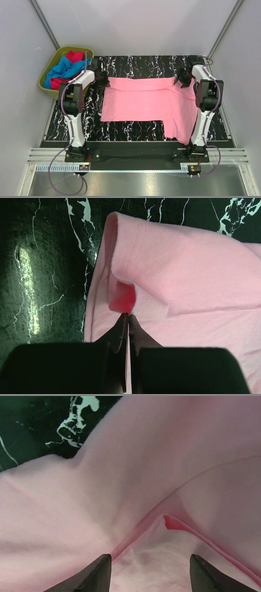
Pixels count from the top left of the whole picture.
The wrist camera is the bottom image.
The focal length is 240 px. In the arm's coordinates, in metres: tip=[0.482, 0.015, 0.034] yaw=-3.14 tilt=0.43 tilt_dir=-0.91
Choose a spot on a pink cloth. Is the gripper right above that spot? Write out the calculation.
Pink cloth: pixel (228, 454)
Spot straight below the gripper: (151, 554)
Offset right in the picture ~ 0.038 m
Offset up in the picture ~ 0.065 m
Picture right, in the arm's axes = (cos(yaw), sin(yaw)) = (cos(-3.14), sin(-3.14)) = (-1.000, -0.002)
Picture up, in the arm's axes = (-sin(yaw), cos(yaw)) = (0.002, -1.000)
Move = offset right * picture right + offset up * picture up = 0.038 * (-1.000, -0.002) + 0.065 * (0.002, -1.000) = (-0.038, -0.065) m
New position = tip + move = (0.482, 0.015) + (-0.038, -0.065) = (0.444, -0.050) m
Length of the move = sqrt((-0.038)**2 + (-0.065)**2) = 0.075 m
Lined up (within 0.02 m)? 0.075 >= 0.02, so no
